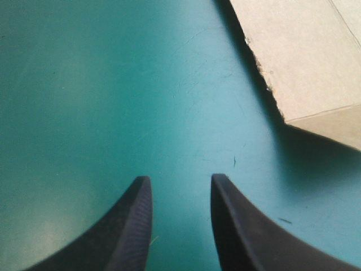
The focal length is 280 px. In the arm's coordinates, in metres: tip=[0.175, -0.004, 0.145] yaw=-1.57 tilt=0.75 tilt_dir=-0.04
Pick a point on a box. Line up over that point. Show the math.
Box: at (304, 56)
Spot straight below the gripper: (177, 210)
Offset right in the picture ~ 0.108 m
Offset up in the picture ~ 0.120 m
Picture right, in the arm's axes = (cos(yaw), sin(yaw)) = (cos(-1.57), sin(-1.57)) = (0.001, -1.000)
Picture up, in the arm's axes = (-sin(yaw), cos(yaw)) = (1.000, 0.001)
Move = offset right * picture right + offset up * picture up = 0.108 * (0.001, -1.000) + 0.120 * (1.000, 0.001) = (0.120, -0.108) m
New position = tip + move = (0.175, -0.004) + (0.120, -0.108) = (0.295, -0.112) m
Length of the move = sqrt(0.120**2 + (-0.108)**2) = 0.161 m
Lined up before the move (within 0.02 m)? 0.161 >= 0.02, so no
